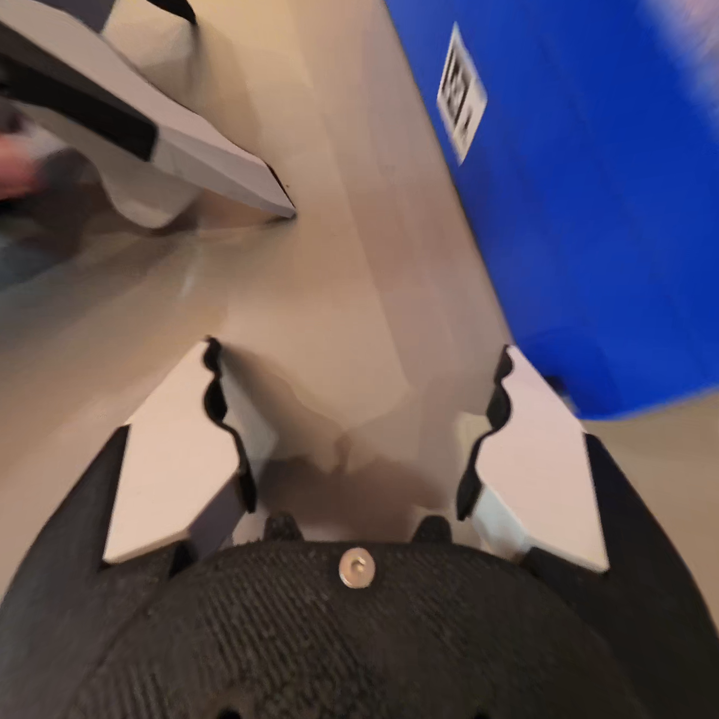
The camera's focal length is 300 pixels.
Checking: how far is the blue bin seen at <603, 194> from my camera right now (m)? I'd say 0.079 m.
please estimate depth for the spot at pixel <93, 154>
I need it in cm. Estimated at 11.3 cm.
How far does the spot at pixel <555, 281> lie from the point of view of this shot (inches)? 4.3 in.
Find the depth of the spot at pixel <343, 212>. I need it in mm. About 165 mm from the camera.
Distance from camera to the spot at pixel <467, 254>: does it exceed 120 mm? yes
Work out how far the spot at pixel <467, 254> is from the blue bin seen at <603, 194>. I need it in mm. ~88 mm
